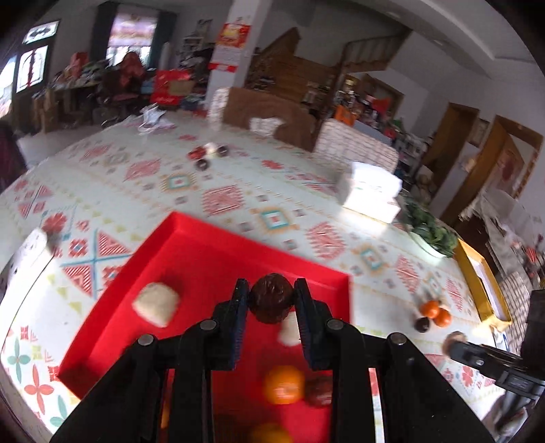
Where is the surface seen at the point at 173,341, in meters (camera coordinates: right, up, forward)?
(-0.041, -0.046, 0.071)

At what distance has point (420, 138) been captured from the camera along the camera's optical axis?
9.734ft

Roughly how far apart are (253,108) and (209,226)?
755 mm

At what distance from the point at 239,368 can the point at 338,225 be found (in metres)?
0.306

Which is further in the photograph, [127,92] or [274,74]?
[274,74]

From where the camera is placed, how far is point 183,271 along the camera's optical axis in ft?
0.712

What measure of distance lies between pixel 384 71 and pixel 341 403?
526.4cm

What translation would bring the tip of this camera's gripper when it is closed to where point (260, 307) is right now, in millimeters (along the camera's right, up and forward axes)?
(-6, -6, -26)

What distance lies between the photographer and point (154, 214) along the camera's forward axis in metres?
0.269

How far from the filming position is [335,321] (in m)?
0.081

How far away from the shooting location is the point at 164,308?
156 mm

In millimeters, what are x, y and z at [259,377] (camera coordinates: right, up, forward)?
(-11, -134, 156)

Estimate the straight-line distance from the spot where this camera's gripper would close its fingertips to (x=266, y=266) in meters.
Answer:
0.125

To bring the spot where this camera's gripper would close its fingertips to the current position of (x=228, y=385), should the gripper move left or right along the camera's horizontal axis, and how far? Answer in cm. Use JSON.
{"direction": "left", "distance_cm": 3.8}

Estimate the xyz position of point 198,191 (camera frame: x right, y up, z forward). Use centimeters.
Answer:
(-12.5, 6.5, 33.8)

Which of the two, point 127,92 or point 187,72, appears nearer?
point 187,72

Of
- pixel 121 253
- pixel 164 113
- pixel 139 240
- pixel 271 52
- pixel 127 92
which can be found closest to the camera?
pixel 121 253

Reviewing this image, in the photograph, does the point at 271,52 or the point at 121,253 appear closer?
the point at 121,253

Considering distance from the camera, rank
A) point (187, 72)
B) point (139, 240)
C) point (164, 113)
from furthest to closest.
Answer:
point (187, 72), point (164, 113), point (139, 240)

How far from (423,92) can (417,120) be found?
2.470 feet

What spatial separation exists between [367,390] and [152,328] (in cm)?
18.7

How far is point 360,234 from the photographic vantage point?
385mm

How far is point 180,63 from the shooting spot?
1.941 m

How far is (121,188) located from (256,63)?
339.9 centimetres

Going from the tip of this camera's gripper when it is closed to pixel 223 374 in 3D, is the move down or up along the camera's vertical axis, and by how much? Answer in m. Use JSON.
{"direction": "down", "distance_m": 0.093}

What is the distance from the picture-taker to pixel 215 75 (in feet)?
6.374

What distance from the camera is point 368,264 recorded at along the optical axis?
1.062 feet
